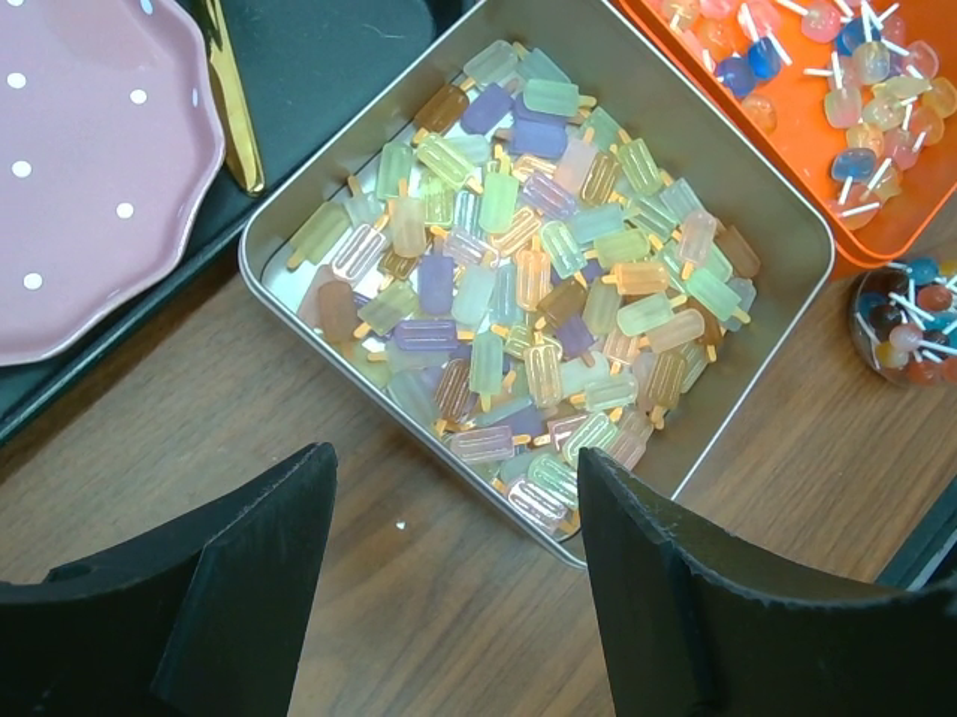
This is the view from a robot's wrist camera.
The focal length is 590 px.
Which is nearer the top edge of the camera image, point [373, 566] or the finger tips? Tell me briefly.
The finger tips are nearer the top of the camera image than point [373, 566].
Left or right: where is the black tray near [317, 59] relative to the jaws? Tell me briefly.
left
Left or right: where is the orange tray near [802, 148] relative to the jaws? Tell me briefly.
right
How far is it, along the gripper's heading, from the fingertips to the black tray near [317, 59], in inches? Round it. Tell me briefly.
About 8 inches, forward only.
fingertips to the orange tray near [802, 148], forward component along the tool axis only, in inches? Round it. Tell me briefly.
About 9 inches.
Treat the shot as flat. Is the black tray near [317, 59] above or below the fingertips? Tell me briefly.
The black tray near [317, 59] appears above the fingertips in the shot.
